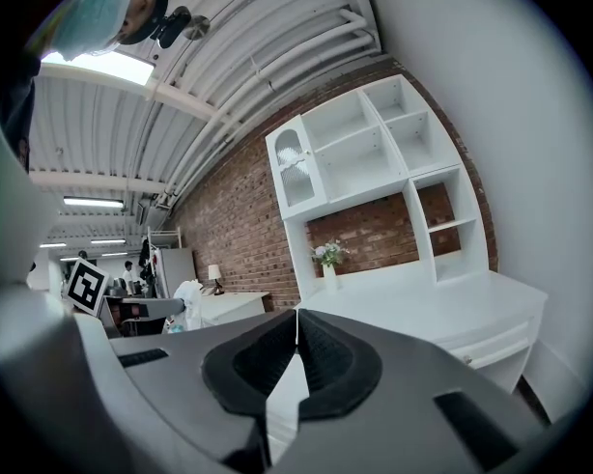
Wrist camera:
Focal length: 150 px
How far back is pixel x=391, y=254 relative to pixel x=423, y=171, as seen by the camera? Answer in a sentence.
That's about 34.9 centimetres.
Of pixel x=296, y=254 and pixel x=164, y=206, which is a longer way from the camera? Answer in a sentence.
Pixel x=164, y=206, it's more distant.
More than 72 centimetres between the camera and pixel x=248, y=143?
Yes
